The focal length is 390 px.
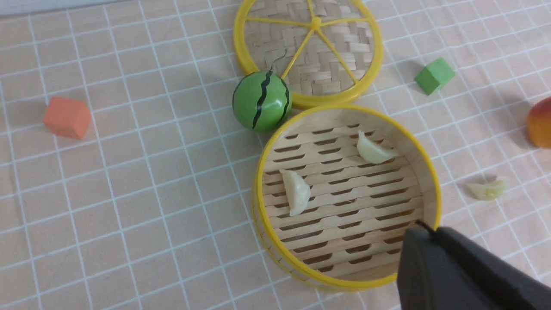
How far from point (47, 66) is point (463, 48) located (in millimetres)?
643

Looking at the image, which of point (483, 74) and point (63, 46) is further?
point (483, 74)

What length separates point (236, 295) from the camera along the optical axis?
45.4cm

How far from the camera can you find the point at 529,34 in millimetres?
711

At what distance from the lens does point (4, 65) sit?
50.8cm

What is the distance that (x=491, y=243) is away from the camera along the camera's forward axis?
1.765 feet

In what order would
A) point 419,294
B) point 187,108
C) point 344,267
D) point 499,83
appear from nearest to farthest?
point 419,294
point 344,267
point 187,108
point 499,83

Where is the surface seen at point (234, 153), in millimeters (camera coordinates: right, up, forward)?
(-59, 9, 520)

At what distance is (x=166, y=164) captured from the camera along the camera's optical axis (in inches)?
19.60

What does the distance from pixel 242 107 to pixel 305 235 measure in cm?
17.2

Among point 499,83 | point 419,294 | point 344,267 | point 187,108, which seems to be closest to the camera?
point 419,294

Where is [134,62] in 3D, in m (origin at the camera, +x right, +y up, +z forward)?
(-0.200, 0.136, 0.543)

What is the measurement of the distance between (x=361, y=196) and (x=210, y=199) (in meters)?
0.19

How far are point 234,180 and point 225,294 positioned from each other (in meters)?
0.14

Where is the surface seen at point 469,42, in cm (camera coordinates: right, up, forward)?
(33.0, 20.3, 67.5)

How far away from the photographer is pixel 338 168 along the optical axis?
0.50 metres

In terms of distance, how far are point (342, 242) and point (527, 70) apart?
1.588ft

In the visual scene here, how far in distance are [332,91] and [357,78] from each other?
0.04 meters

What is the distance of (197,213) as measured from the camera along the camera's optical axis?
48.2cm

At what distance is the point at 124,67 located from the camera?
1.766ft

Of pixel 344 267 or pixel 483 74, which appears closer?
pixel 344 267

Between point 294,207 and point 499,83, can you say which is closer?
point 294,207

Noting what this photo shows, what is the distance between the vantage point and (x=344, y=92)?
538 mm
